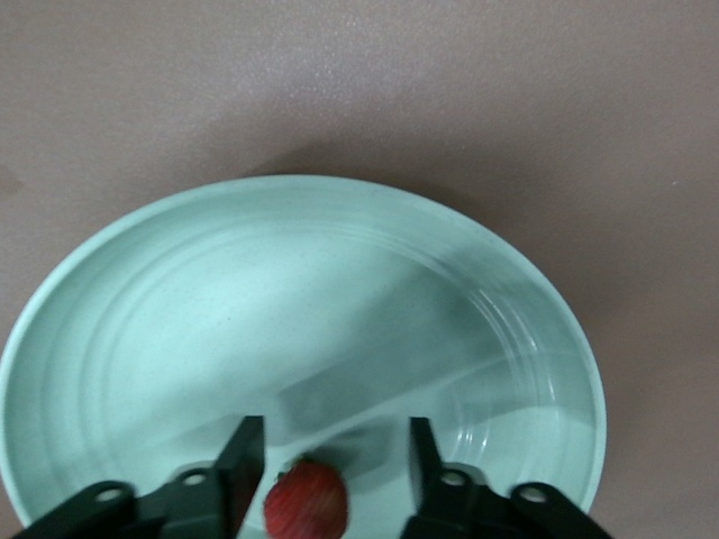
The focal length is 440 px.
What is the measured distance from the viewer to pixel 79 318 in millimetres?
134

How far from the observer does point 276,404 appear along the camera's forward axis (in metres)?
0.16

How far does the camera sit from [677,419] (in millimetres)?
170

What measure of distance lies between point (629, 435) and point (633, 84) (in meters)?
0.13

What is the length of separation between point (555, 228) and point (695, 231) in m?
0.05

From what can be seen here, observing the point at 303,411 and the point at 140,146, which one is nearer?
the point at 140,146

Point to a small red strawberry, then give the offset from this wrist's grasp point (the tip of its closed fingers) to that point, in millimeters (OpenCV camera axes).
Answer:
(306,501), offset (-9, 14, -19)

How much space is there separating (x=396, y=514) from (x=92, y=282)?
0.14 meters

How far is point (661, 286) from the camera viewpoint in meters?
0.15

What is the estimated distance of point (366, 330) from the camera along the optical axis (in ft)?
0.49

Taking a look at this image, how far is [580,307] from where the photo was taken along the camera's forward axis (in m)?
0.15

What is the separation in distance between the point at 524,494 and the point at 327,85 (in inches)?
4.81

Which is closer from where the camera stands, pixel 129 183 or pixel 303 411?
pixel 129 183

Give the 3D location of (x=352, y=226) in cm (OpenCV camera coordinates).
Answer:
(-0.3, -1.5, 13.3)

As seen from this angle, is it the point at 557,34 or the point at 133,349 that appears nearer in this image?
the point at 557,34

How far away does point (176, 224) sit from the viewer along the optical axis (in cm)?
12.4

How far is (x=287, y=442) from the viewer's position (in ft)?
0.53

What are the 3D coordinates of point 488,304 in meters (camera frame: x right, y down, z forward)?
(0.041, 0.010, 0.142)
